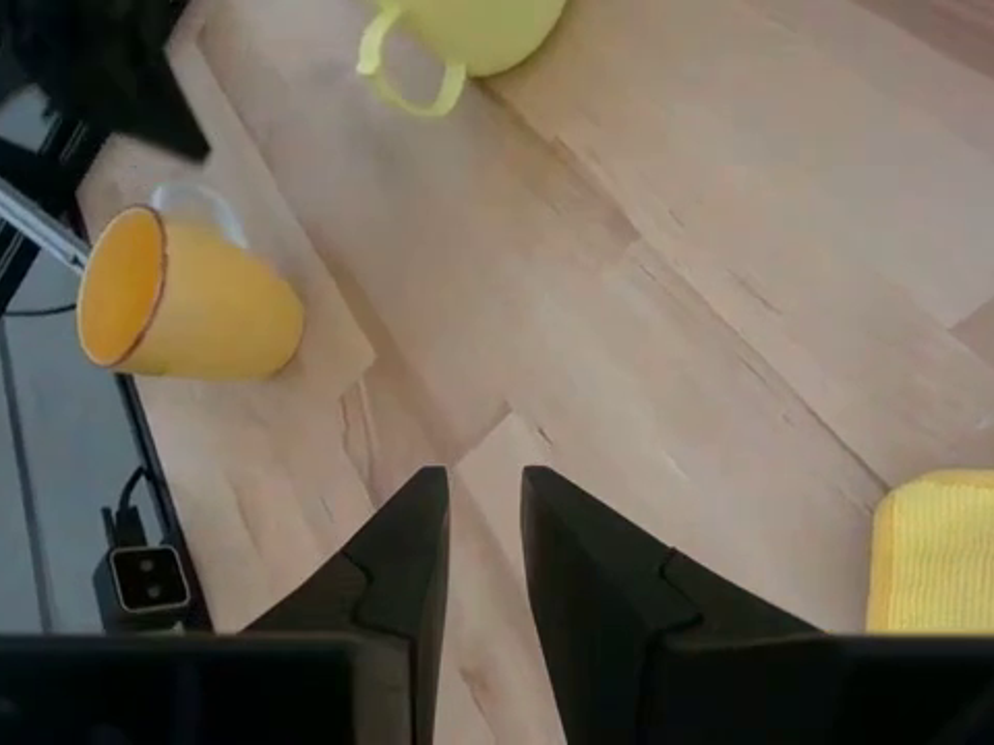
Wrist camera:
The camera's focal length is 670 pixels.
**In this wrist-cam shot, is the looped handle at pixel (373, 40) right of the fingers?**
No.

**In this wrist-cam shot, is the yellow cloth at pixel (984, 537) right of the fingers?**
Yes.

**How far are the pincers' tips from the yellow-green mug at pixel (483, 34), in inches?**
10.5

**Up or down, in the image from the gripper's camera, to point the fingers at the looped handle at pixel (373, 40)?**
up

**Determine if the end effector, advanced 20 inches along its pointing direction, would still be short of the looped handle at pixel (373, 40).**
No.

